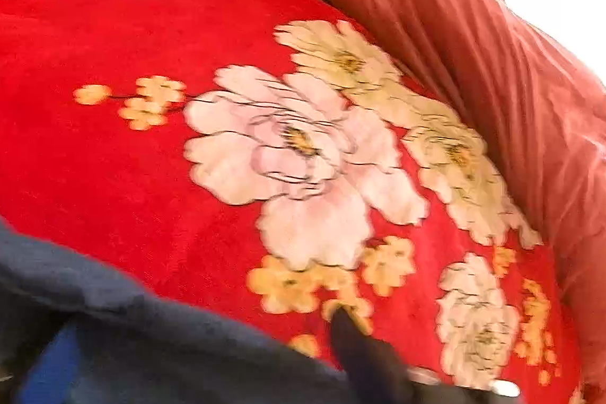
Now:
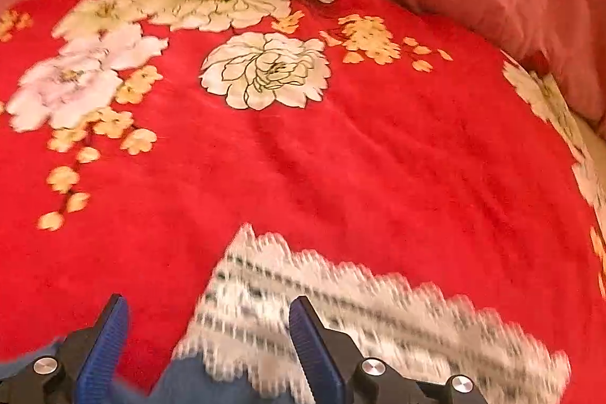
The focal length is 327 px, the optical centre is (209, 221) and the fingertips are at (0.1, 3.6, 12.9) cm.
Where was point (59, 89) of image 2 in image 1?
[280, 156]
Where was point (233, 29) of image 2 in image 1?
[470, 238]
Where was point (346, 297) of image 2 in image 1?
out of view
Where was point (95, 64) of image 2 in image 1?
[336, 155]
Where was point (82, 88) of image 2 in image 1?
[317, 190]
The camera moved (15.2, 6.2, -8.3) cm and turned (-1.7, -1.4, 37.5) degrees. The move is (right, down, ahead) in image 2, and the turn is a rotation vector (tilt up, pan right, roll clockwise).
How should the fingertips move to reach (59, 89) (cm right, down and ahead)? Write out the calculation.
Same point in image 1: (280, 156)
Lens distortion: too large to triangulate
Estimated depth ≈ 26.2 cm
Right of the camera ≈ -13.9 cm
Down from the camera ≈ -12.2 cm
From the fingertips = (right, down, depth) - fingertips = (-13.9, -12.2, 26.2) - (0.1, 3.6, 12.9) = (-14.0, -15.8, 13.3) cm
If I closed now, would that point be between the fingertips? no
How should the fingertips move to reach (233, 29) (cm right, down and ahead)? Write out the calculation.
Same point in image 1: (470, 238)
Lens distortion: too large to triangulate
Estimated depth ≈ 27.3 cm
Right of the camera ≈ 2.3 cm
Down from the camera ≈ -18.4 cm
From the fingertips = (right, down, depth) - fingertips = (2.3, -18.4, 27.3) - (0.1, 3.6, 12.9) = (2.2, -22.0, 14.4) cm
If I closed now, would that point be between the fingertips? no
